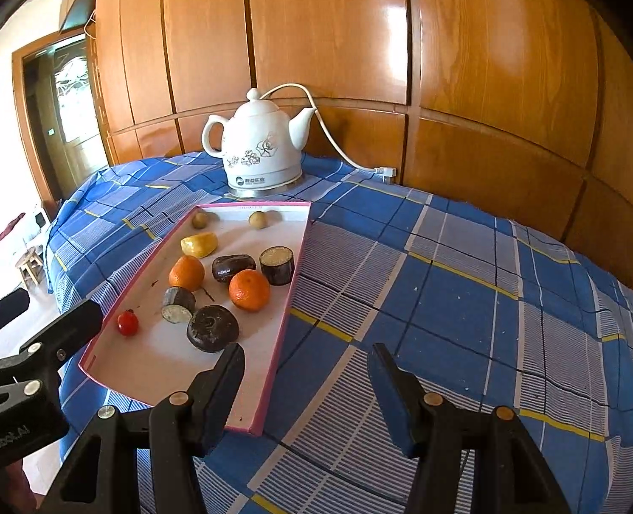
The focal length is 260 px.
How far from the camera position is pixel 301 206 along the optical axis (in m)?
0.367

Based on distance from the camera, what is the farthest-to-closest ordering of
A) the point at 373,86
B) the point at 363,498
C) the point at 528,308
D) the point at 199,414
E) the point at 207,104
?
1. the point at 207,104
2. the point at 373,86
3. the point at 528,308
4. the point at 363,498
5. the point at 199,414

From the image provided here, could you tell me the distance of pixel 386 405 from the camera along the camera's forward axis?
8.0 centimetres

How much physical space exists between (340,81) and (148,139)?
901 mm

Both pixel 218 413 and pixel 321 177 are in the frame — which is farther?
pixel 321 177

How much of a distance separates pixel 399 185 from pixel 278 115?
0.285 m

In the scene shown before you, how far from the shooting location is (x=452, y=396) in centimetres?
17.9

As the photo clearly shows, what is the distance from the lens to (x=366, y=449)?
148mm

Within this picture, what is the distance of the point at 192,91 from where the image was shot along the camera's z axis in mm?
641

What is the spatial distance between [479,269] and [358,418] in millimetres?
257

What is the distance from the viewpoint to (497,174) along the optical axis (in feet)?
1.320

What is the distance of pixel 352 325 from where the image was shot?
0.243m

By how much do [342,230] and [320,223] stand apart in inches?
1.38

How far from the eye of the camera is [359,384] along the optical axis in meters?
0.193

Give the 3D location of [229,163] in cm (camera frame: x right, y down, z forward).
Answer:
(-15.6, -17.4, 44.0)

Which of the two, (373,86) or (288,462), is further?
(373,86)

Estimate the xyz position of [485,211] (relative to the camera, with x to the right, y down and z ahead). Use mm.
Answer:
(351, -101, 457)

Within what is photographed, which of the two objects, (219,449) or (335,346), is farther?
(335,346)

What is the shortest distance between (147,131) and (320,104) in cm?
82.7

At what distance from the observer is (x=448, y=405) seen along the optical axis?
0.067m

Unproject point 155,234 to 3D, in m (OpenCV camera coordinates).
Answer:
(-0.269, -0.042, 0.379)

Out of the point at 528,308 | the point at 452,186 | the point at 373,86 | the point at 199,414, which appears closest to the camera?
the point at 199,414

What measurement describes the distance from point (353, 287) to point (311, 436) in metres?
0.164
